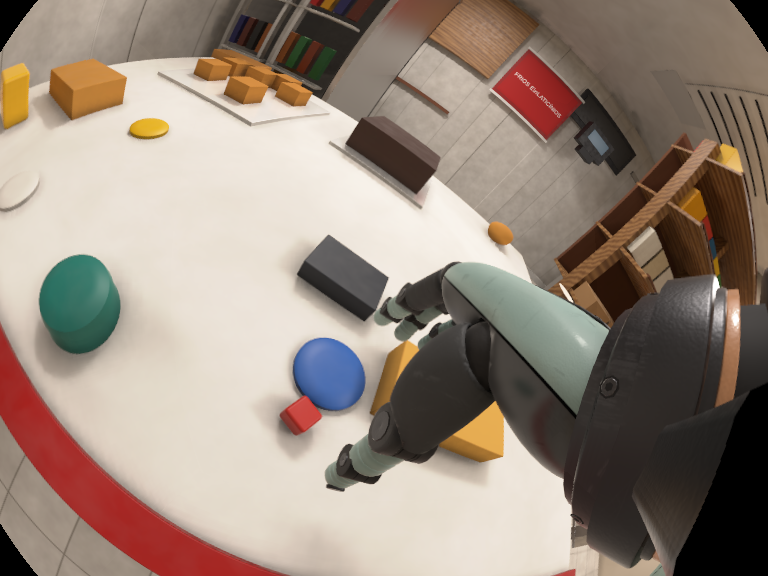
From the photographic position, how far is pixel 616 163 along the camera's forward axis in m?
2.734

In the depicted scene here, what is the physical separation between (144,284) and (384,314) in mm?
302

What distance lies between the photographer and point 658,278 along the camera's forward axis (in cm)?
103.1

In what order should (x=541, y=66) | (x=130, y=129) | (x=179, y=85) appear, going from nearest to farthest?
(x=130, y=129), (x=179, y=85), (x=541, y=66)

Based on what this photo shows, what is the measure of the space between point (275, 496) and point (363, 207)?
2.000ft

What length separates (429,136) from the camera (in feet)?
11.489

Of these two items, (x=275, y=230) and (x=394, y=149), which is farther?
(x=394, y=149)

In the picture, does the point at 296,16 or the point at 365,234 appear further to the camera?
the point at 296,16

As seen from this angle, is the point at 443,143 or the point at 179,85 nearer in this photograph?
the point at 179,85

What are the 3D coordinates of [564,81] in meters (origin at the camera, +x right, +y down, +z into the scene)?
(2.455, -2.808, 2.342)

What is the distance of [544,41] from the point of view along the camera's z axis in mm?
2140

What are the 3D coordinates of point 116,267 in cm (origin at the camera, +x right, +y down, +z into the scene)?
(-33.9, -2.6, 22.4)

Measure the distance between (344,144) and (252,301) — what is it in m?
0.708

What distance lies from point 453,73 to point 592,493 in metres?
4.213

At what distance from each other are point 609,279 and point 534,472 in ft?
5.856

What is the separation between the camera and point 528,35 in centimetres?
209.7

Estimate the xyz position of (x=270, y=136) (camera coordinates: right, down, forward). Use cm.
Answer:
(-31.1, -41.5, 61.9)

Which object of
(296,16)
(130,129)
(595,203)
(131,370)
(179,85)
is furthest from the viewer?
(595,203)

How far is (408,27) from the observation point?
129.8cm

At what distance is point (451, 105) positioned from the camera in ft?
10.311

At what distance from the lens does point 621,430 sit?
0.025 m

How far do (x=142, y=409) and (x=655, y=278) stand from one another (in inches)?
81.73

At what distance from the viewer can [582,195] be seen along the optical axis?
331.0cm
